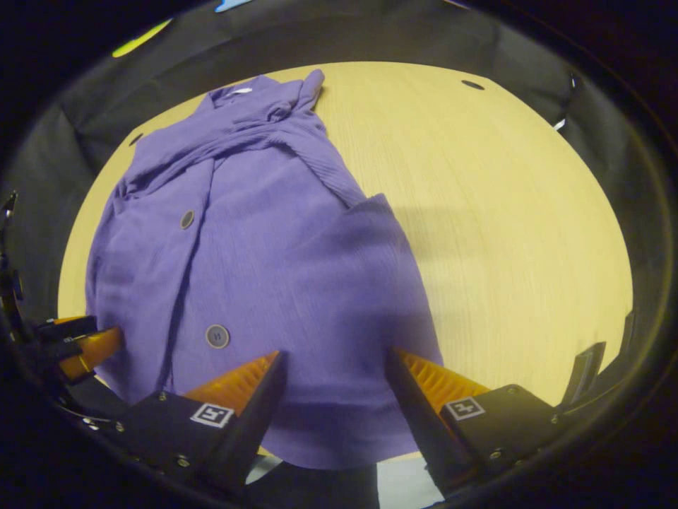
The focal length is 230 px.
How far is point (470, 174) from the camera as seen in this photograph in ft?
0.62

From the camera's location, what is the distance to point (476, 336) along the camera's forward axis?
5.48 inches

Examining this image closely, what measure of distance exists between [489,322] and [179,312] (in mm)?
263

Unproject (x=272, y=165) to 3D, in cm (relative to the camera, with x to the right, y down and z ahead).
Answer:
(-6.7, -10.5, 21.0)

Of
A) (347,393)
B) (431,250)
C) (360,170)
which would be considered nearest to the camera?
(347,393)

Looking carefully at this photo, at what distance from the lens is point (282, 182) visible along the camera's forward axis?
0.645 feet

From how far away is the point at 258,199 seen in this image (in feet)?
0.64

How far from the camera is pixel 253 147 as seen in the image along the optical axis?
221mm

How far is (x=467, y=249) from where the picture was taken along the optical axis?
0.538 feet

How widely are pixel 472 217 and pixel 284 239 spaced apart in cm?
16.3

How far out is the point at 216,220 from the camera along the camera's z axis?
19.1 centimetres

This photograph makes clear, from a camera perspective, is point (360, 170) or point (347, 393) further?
point (360, 170)

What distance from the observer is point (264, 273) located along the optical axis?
16.8 centimetres

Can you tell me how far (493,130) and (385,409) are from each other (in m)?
0.38

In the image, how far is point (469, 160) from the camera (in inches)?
7.69

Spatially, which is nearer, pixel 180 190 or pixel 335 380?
pixel 335 380

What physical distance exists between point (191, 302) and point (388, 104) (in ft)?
1.18

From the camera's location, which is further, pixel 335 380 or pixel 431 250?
pixel 431 250

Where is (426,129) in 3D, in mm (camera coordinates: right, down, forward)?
(106, -169, 218)

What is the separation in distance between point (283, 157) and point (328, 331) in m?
0.19

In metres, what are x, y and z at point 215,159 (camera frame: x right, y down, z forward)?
(-0.149, -0.132, 0.223)

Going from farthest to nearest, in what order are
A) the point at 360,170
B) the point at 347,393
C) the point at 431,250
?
the point at 360,170 → the point at 431,250 → the point at 347,393
